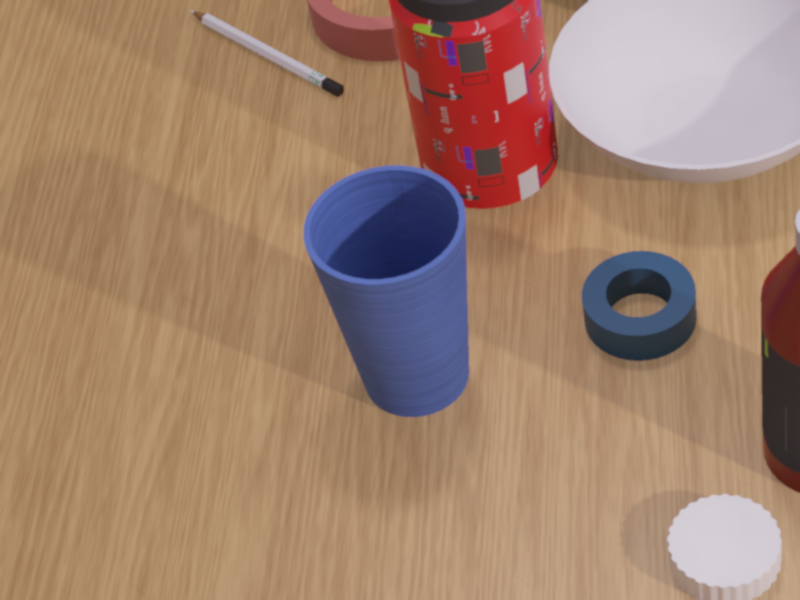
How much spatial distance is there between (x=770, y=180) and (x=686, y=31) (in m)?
0.112

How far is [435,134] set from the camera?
1.012m

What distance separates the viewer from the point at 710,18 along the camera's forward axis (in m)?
1.094

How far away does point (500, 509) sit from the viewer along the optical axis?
3.014ft

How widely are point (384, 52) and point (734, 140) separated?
8.35 inches

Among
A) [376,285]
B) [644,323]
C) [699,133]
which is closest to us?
[376,285]

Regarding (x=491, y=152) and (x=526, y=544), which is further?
(x=491, y=152)

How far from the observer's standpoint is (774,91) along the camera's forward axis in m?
1.070

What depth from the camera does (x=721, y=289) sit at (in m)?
0.988

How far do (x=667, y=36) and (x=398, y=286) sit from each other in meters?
0.299

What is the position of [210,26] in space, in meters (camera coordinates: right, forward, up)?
(-0.113, 1.177, 0.162)

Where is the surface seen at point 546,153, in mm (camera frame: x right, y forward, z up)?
(77, 1035, 77)

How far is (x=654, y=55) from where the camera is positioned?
1094 mm

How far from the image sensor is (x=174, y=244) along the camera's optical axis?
1.065 meters

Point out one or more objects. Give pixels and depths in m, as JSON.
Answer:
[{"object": "bowl", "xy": [683, 84], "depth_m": 1.085}]

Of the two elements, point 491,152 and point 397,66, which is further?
point 397,66

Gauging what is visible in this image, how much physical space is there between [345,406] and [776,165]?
0.250 meters

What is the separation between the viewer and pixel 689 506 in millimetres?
887
